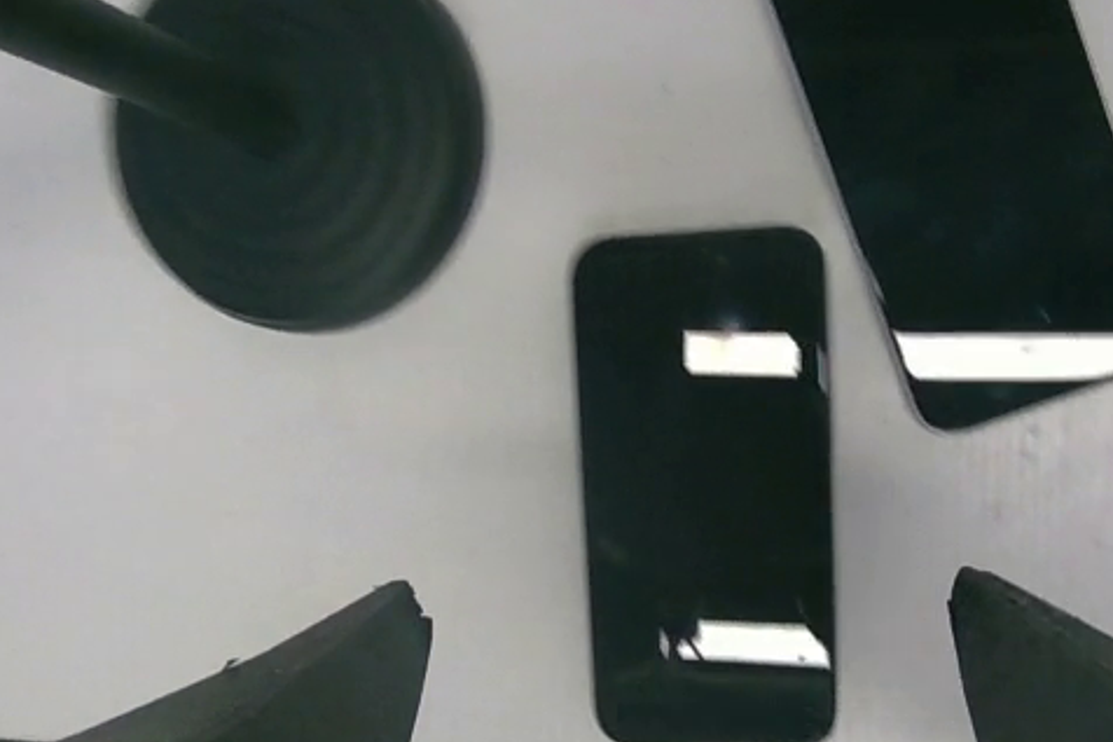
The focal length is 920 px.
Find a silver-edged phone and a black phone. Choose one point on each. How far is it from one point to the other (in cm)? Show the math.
Silver-edged phone: at (962, 160), depth ≈ 23.5 cm
Black phone: at (702, 485), depth ≈ 25.6 cm
Offset across the image ≈ 10.8 cm
Depth offset = 25.6 - 23.5 = 2.1 cm
Distance = √(offset across the image² + depth offset²) = √(10.8² + 2.1²) = 11.0 cm
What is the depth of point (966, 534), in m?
0.252
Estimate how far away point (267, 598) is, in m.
0.283
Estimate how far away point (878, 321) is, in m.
0.249
